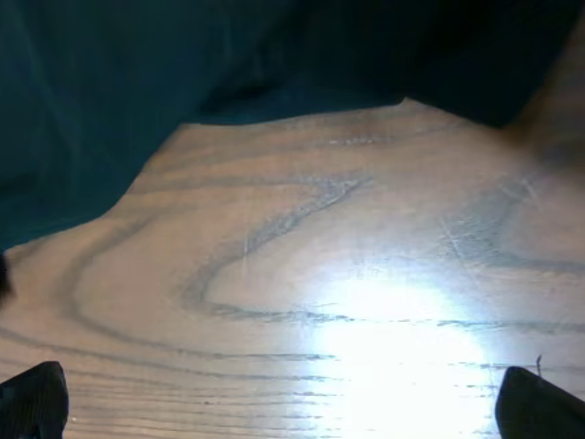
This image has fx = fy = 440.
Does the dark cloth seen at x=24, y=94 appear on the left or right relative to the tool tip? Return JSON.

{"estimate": "left"}

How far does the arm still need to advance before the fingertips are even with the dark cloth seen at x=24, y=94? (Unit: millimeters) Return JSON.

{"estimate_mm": 184}

